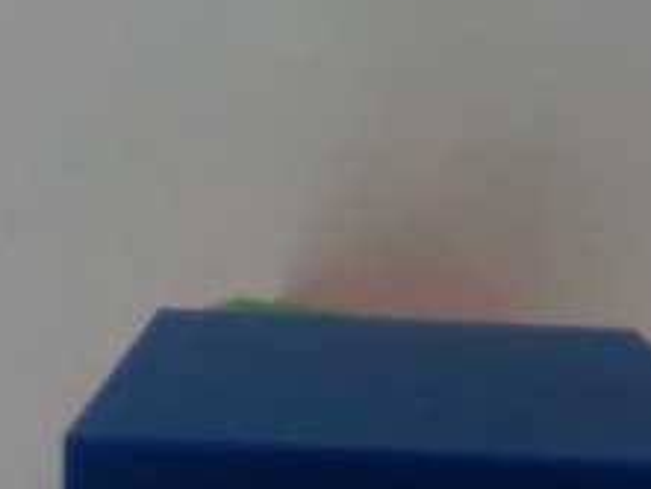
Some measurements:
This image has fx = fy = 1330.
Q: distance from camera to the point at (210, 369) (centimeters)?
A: 12.7 cm
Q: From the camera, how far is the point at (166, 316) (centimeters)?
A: 15.5 cm
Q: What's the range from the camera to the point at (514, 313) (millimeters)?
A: 245 mm
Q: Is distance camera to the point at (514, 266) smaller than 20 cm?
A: no
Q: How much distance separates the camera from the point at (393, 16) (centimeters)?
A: 24.6 cm
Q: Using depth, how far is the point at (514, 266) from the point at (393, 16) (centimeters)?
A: 5.1 cm
